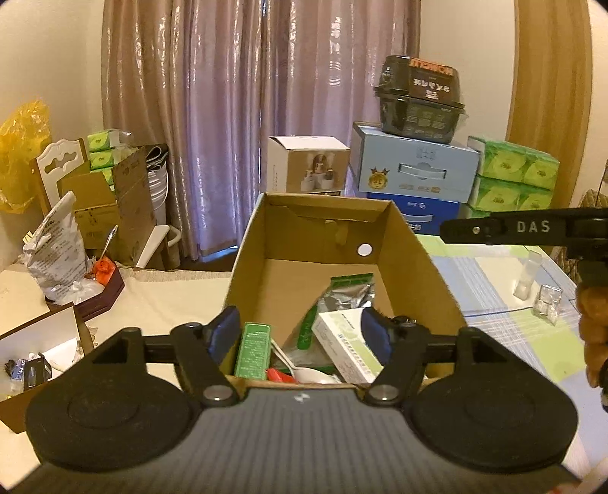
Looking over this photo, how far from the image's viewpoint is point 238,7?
3.520ft

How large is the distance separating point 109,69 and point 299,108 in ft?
3.963

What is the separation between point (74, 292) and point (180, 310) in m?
0.359

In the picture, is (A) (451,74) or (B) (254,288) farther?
(A) (451,74)

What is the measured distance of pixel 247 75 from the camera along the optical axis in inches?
50.57

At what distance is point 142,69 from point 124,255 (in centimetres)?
110.9

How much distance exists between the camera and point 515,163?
507 millimetres

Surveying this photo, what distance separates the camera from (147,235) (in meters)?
1.164

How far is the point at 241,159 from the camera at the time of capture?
5.025 feet

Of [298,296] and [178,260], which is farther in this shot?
[178,260]

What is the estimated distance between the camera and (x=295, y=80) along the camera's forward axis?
51.55 inches

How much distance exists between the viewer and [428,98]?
471 millimetres

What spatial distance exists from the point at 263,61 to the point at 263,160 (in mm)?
552

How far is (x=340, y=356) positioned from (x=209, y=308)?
0.600 meters

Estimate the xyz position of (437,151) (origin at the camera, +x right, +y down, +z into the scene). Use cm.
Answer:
(28.5, -19.0, 52.8)

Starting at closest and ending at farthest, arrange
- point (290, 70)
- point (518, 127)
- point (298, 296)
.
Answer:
point (298, 296)
point (518, 127)
point (290, 70)

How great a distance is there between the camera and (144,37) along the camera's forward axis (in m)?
1.115

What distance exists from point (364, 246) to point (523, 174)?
1.497ft

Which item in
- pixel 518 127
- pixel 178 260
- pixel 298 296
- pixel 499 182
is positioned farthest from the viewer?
pixel 178 260

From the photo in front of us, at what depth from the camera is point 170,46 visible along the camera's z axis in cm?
114.2

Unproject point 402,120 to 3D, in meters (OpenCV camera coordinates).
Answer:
(0.204, -0.248, 0.516)

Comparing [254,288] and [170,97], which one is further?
[170,97]

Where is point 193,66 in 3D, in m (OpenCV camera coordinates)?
(-0.570, -0.931, 1.214)
